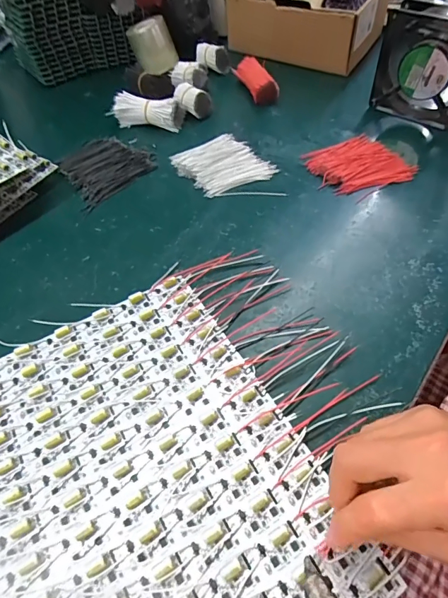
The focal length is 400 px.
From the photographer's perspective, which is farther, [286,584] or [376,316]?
[376,316]

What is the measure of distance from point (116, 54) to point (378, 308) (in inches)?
22.96

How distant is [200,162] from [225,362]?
0.902 ft

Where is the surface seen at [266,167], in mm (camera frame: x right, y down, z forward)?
(52, -162, 494)

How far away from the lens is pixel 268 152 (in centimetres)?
51.9

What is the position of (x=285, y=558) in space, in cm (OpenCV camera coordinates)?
(3.8, 16.0, 24.9)

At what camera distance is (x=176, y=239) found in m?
0.427

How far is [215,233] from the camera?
43.0 centimetres

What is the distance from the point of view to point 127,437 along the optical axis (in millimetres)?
297

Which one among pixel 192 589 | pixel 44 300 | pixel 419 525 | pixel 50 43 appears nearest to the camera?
pixel 419 525

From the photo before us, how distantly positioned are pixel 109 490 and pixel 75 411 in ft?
0.220

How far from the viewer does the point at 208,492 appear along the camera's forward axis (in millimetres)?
273

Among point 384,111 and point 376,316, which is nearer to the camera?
point 376,316

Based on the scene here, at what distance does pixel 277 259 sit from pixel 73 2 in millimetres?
509

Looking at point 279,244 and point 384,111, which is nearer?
point 279,244

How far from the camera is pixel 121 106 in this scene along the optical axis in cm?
54.9

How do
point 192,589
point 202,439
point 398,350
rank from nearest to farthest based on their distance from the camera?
point 192,589, point 202,439, point 398,350

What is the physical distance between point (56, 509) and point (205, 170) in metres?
0.378

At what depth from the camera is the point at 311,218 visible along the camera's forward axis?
43.1 centimetres

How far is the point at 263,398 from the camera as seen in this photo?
313mm

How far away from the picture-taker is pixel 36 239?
431 mm

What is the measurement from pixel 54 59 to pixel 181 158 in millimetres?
305

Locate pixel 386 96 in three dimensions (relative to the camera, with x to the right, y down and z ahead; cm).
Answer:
(22.0, -27.4, 54.4)
